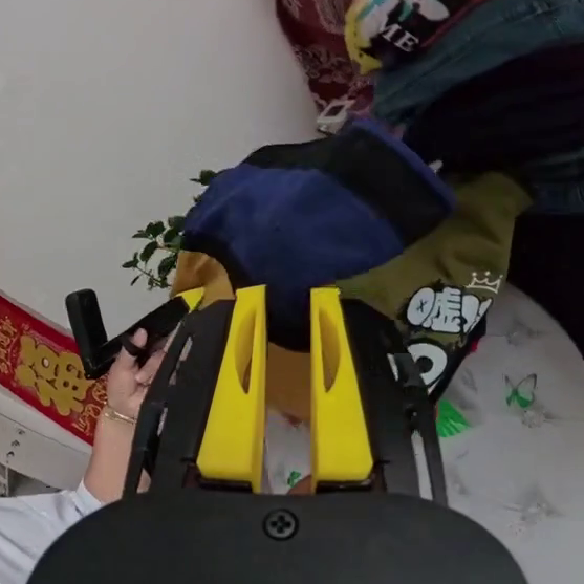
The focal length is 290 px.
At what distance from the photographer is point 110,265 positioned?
3.480 feet

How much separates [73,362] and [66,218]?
87.5 centimetres

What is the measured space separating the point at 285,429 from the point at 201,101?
3.446 ft

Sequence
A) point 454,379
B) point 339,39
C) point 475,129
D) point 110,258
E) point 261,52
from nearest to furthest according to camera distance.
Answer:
point 475,129
point 454,379
point 339,39
point 261,52
point 110,258

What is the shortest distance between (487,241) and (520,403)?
211mm

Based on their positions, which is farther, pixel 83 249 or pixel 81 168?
pixel 83 249

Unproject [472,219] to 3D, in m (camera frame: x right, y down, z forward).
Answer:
(0.221, -0.088, 0.317)

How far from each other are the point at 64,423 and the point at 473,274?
2005 mm

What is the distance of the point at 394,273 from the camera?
387mm

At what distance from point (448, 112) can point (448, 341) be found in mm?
275

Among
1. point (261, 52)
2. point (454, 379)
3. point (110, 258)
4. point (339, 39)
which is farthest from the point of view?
point (110, 258)

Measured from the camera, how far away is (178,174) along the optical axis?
0.99m

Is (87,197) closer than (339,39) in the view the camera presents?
No

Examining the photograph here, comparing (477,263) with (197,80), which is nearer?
(477,263)

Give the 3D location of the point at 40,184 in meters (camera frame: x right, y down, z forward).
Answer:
(-0.880, -0.388, 0.755)

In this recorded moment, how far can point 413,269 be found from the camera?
1.201 ft

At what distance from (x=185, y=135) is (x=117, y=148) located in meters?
0.24

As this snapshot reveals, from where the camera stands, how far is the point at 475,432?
327mm

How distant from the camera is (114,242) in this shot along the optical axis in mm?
1017

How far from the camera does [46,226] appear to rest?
2.818 ft

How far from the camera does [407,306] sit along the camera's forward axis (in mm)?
348

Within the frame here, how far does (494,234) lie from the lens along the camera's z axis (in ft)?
0.97

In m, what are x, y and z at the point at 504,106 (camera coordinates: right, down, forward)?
(0.240, -0.203, 0.239)
